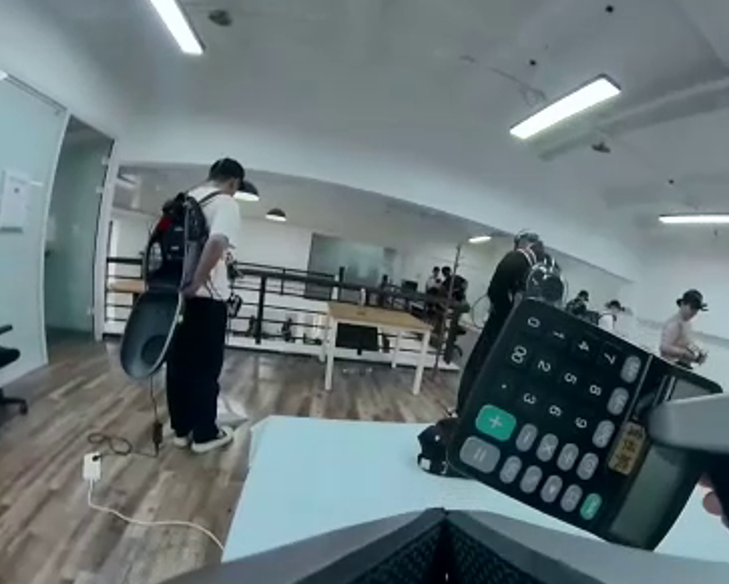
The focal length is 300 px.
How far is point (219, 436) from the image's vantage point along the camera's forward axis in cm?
169.4

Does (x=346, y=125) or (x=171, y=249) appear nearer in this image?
(x=171, y=249)

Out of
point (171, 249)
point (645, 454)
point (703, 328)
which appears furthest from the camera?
point (703, 328)

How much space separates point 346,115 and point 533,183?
2.652 meters

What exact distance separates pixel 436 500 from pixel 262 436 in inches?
15.93

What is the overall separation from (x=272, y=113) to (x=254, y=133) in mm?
313

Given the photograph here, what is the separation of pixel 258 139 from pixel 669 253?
6.337 metres

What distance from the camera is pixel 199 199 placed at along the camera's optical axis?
153.4 cm

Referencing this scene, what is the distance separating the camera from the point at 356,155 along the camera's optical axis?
12.125 ft

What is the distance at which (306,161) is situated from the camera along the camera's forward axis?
3.641 metres

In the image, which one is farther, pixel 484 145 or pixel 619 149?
pixel 484 145

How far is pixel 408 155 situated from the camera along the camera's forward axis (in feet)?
12.287

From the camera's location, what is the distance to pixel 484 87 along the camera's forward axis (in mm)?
3051

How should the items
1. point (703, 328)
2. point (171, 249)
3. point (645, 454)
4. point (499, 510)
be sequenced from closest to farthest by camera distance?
point (645, 454)
point (499, 510)
point (171, 249)
point (703, 328)

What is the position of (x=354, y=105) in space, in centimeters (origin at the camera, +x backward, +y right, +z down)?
(-363.0, -20.3, -228.2)

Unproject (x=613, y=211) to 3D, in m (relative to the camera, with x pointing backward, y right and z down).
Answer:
(-4.072, 4.041, -1.602)

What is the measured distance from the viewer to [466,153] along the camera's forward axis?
3798mm

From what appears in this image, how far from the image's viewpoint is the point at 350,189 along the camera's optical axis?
3812mm

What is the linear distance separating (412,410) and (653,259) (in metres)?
5.090

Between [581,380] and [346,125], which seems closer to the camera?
[581,380]

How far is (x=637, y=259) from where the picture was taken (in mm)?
4202

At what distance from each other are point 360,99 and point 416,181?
1234 millimetres

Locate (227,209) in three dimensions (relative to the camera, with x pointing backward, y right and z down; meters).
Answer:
(-1.532, -0.678, -0.417)
